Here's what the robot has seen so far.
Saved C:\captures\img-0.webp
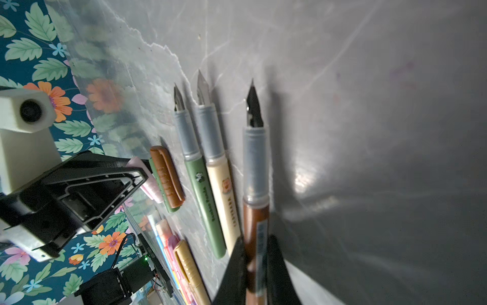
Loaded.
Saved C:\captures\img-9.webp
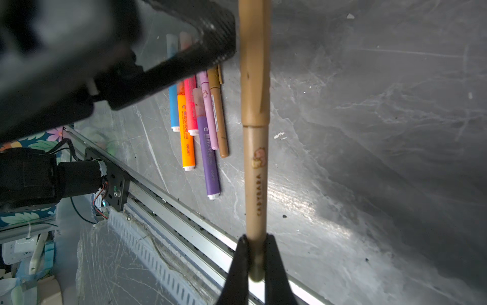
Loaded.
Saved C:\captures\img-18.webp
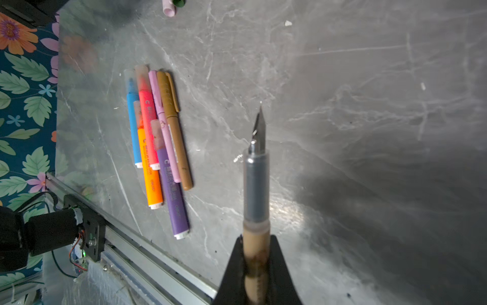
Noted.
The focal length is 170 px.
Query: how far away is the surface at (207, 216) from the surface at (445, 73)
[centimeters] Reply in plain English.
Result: The segment joining the surface at (445, 73) and the surface at (207, 216) has a length of 20.5 cm.
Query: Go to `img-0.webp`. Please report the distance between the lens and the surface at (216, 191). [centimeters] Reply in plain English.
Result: Seen from the camera, the surface at (216, 191) lies at a depth of 10.2 cm.
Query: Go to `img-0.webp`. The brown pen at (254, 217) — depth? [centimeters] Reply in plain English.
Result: The brown pen at (254, 217) lies at roughly 7.3 cm from the camera.
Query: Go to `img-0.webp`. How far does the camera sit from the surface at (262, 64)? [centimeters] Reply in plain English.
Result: From the look of it, the surface at (262, 64) is 6.7 cm from the camera.
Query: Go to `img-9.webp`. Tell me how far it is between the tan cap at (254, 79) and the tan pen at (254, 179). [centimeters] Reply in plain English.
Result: The 3D distance between the tan cap at (254, 79) and the tan pen at (254, 179) comes to 4.0 cm.
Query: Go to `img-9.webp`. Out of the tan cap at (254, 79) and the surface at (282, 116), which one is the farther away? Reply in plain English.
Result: Of the tan cap at (254, 79) and the surface at (282, 116), the more distant from the viewpoint is the surface at (282, 116).
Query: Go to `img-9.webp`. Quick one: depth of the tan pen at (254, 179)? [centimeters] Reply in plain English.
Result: The picture puts the tan pen at (254, 179) at a depth of 7.7 cm.
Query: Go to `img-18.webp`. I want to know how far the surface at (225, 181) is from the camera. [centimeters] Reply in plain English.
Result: In camera coordinates, the surface at (225, 181) has a depth of 16.8 cm.
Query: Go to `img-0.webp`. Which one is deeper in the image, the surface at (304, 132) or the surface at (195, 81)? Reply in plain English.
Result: Looking at the surface at (195, 81) and the surface at (304, 132), the one further back is the surface at (195, 81).
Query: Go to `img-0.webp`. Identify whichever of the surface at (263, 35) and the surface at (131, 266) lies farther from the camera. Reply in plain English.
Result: Of the two, the surface at (263, 35) and the surface at (131, 266), the farther is the surface at (131, 266).
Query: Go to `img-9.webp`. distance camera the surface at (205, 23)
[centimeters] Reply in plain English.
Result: From the lens, the surface at (205, 23) is about 6.6 cm away.
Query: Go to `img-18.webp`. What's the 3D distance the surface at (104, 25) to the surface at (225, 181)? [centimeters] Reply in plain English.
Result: Going straight from the surface at (104, 25) to the surface at (225, 181) covers 37.5 cm.
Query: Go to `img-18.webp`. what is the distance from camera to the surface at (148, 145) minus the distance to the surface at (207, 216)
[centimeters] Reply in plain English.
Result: The depth offset of the surface at (148, 145) relative to the surface at (207, 216) is 3.1 cm.
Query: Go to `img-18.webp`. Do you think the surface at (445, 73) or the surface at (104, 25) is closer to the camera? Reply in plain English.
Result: In the depth comparison of the surface at (445, 73) and the surface at (104, 25), the closer one is the surface at (445, 73).
